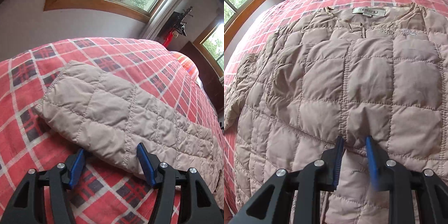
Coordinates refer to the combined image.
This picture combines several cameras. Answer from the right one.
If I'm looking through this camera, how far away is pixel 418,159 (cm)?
9.4cm.

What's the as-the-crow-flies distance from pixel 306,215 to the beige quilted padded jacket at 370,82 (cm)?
11.4cm.

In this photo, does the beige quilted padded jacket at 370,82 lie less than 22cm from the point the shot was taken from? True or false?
True.

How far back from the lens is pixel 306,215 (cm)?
4.1cm.

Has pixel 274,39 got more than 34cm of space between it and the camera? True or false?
False.

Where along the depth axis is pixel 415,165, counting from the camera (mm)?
91mm.

